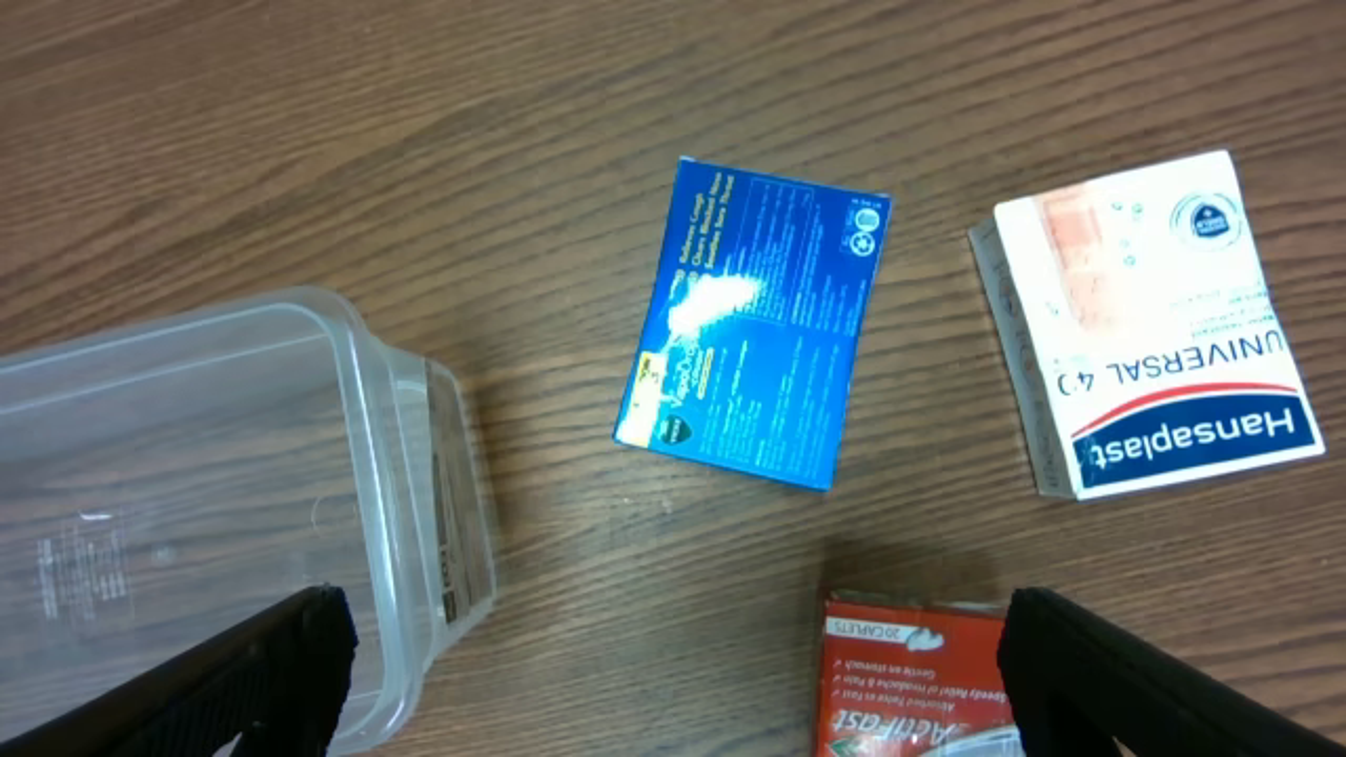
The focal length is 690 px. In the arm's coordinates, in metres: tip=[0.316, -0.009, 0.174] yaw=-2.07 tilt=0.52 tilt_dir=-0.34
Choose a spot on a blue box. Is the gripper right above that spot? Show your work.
Blue box: pixel (772, 240)
Spot straight below the gripper: (710, 501)
Gap right in the picture ≈ 0.025 m
Gap up in the picture ≈ 0.100 m
Picture right, in the arm's axes = (cos(yaw), sin(yaw)) = (cos(-2.07), sin(-2.07)) = (-0.479, -0.878)
Picture up, in the arm's axes = (-sin(yaw), cos(yaw)) = (0.878, -0.479)
Move = gap right * picture right + gap up * picture up = 0.025 * (-0.479, -0.878) + 0.100 * (0.878, -0.479) = (0.076, -0.070) m
New position = tip + move = (0.316, -0.009) + (0.076, -0.070) = (0.392, -0.079) m
Length of the move = sqrt(0.076^2 + (-0.070)^2) = 0.103 m
Lined up (within 0.02 m)? 0.103 >= 0.02, so no
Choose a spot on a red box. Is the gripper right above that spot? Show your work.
Red box: pixel (913, 701)
Spot straight below the gripper: (710, 501)
Gap right in the picture ≈ 0.071 m
Gap up in the picture ≈ -0.063 m
Picture right, in the arm's axes = (cos(yaw), sin(yaw)) = (cos(-2.07), sin(-2.07)) = (-0.479, -0.878)
Picture up, in the arm's axes = (-sin(yaw), cos(yaw)) = (0.878, -0.479)
Move = gap right * picture right + gap up * picture up = 0.071 * (-0.479, -0.878) + (-0.063) * (0.878, -0.479) = (-0.089, -0.032) m
New position = tip + move = (0.316, -0.009) + (-0.089, -0.032) = (0.227, -0.041) m
Length of the move = sqrt((-0.089)^2 + (-0.032)^2) = 0.095 m
Lined up (within 0.02 m)? 0.095 >= 0.02, so no
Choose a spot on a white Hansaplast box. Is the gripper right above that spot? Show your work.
White Hansaplast box: pixel (1143, 337)
Spot straight below the gripper: (710, 501)
Gap right in the picture ≈ 0.148 m
Gap up in the picture ≈ 0.060 m
Picture right, in the arm's axes = (cos(yaw), sin(yaw)) = (cos(-2.07), sin(-2.07)) = (-0.479, -0.878)
Picture up, in the arm's axes = (-sin(yaw), cos(yaw)) = (0.878, -0.479)
Move = gap right * picture right + gap up * picture up = 0.148 * (-0.479, -0.878) + 0.060 * (0.878, -0.479) = (-0.018, -0.159) m
New position = tip + move = (0.316, -0.009) + (-0.018, -0.159) = (0.298, -0.168) m
Length of the move = sqrt((-0.018)^2 + (-0.159)^2) = 0.160 m
Lined up (within 0.02 m)? 0.160 >= 0.02, so no
